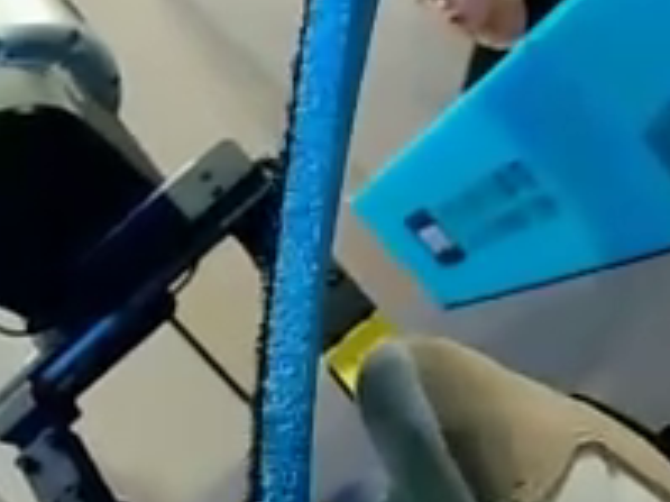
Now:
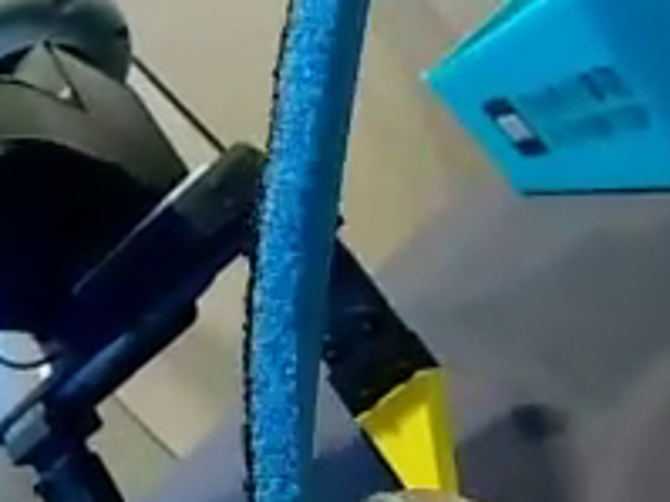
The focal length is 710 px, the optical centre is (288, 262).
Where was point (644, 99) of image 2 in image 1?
[551, 188]
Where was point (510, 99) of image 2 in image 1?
[430, 210]
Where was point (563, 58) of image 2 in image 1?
[478, 160]
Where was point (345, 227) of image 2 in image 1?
hidden
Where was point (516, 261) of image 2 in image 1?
hidden
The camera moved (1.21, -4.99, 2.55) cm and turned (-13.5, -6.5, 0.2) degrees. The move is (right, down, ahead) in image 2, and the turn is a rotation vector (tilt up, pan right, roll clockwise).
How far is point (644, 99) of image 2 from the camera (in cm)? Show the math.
Match in image 1: (551, 188)
Lens distortion: too large to triangulate
Depth: about 34.3 cm
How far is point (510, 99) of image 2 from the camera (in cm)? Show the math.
Match in image 1: (430, 210)
Lens distortion: too large to triangulate
Depth: about 49.1 cm
